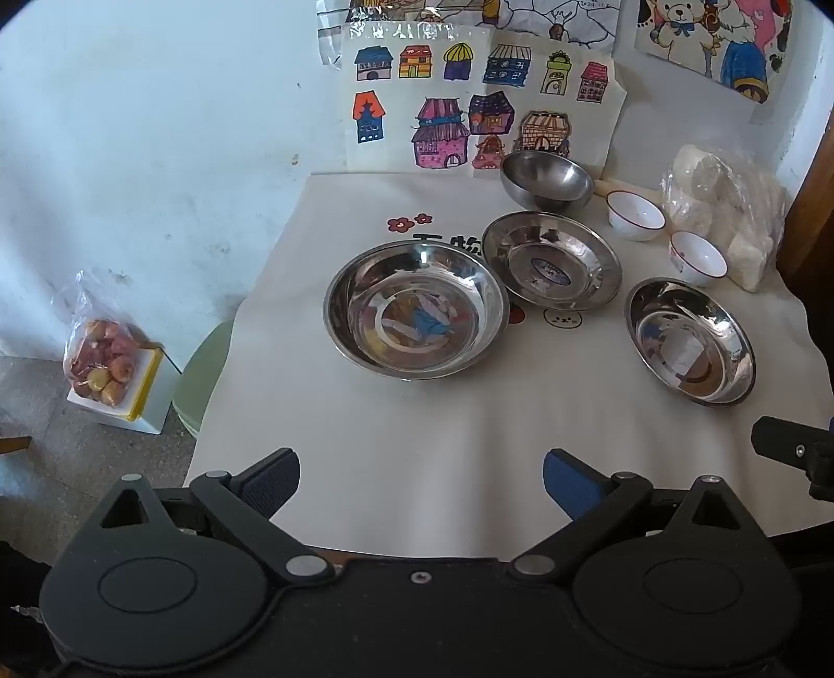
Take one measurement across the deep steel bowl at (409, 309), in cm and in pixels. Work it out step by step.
Physical span ≈ 16.7 cm
Edge pixels: (323, 310), (508, 310)
Apparent span = 508 - 323 = 185 px
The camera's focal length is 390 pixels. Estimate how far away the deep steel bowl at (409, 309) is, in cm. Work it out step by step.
Depth = focal length · physical span / apparent span = 390 · 16.7 / 185 = 35.2 cm
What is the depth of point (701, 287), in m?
0.39
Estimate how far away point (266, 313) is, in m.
0.38
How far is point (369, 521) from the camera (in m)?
0.27
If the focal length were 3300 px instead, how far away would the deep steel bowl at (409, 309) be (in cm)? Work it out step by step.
Depth = focal length · physical span / apparent span = 3300 · 16.7 / 185 = 297.9 cm
